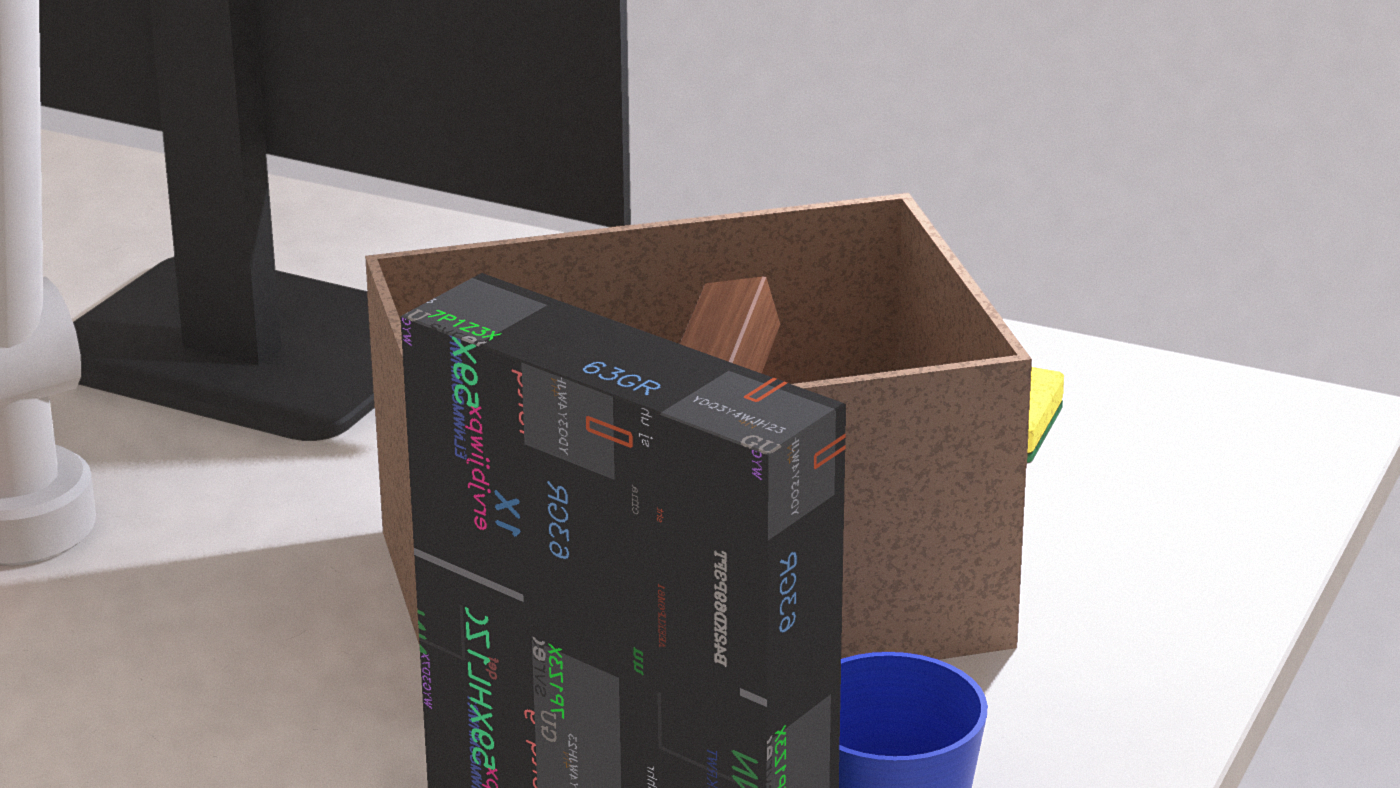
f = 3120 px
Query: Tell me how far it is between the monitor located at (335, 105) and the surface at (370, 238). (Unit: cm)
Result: 26 cm.
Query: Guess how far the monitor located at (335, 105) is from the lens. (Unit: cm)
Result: 180 cm.
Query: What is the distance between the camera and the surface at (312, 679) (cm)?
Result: 160 cm.
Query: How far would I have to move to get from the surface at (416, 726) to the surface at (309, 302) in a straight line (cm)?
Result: 46 cm.
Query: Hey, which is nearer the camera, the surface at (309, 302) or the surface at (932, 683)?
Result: The surface at (932, 683).
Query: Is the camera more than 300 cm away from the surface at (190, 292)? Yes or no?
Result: No.
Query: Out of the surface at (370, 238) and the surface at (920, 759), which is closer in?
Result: The surface at (920, 759).
